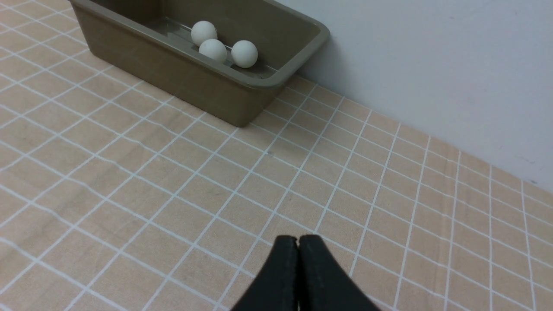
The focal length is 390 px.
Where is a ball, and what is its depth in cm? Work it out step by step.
Pixel: (244, 50)
Edge pixels: (238, 41), (250, 66)
Size in pixels = √((250 − 238)² + (66 − 41)²) = 28 px
Real size ≈ 3.9 cm
Depth = focal length × real size ÷ size in pixels = 390 × 3.9 ÷ 28 = 54.3 cm
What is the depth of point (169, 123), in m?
0.475
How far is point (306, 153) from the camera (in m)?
0.497
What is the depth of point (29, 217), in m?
0.346
